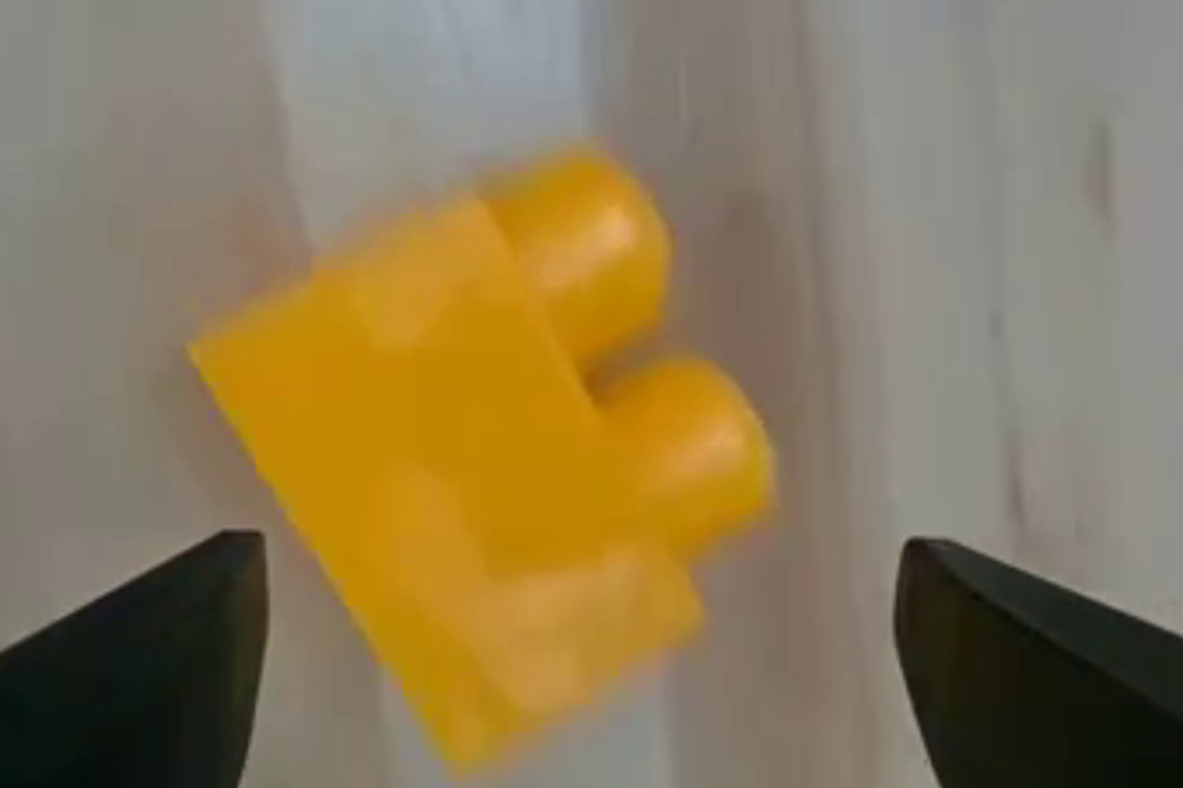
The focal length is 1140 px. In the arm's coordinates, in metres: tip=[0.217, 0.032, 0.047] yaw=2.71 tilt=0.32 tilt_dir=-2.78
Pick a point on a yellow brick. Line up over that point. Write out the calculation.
Yellow brick: at (488, 446)
Spot straight below the gripper: (513, 514)
Error right in the image: about -0.003 m
Error up in the image: about 0.009 m
Image right, in the arm's axes = (cos(yaw), sin(yaw)) = (cos(2.71), sin(2.71)) = (-0.908, 0.418)
Image up, in the arm's axes = (-sin(yaw), cos(yaw)) = (-0.418, -0.908)
Move = error right * image right + error up * image up = -0.003 * (-0.908, 0.418) + 0.009 * (-0.418, -0.908) = (-0.001, -0.009) m
New position = tip + move = (0.217, 0.032) + (-0.001, -0.009) = (0.216, 0.023) m
Distance to move = sqrt((-0.001)^2 + (-0.009)^2) = 0.009 m
Lined up before the move (within 0.02 m)? 0.009 < 0.02, so yes
